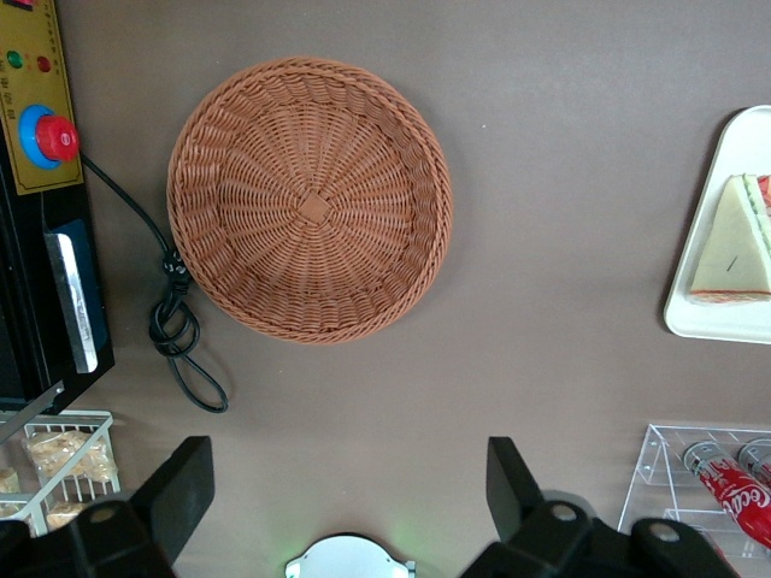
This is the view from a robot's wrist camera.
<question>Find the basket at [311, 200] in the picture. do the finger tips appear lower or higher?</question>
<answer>lower</answer>
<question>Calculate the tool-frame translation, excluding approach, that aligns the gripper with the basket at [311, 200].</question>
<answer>left 7.0 cm and up 9.6 cm</answer>
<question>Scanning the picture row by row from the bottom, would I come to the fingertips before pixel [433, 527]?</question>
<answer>no</answer>
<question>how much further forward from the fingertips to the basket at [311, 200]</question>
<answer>36.4 cm</answer>
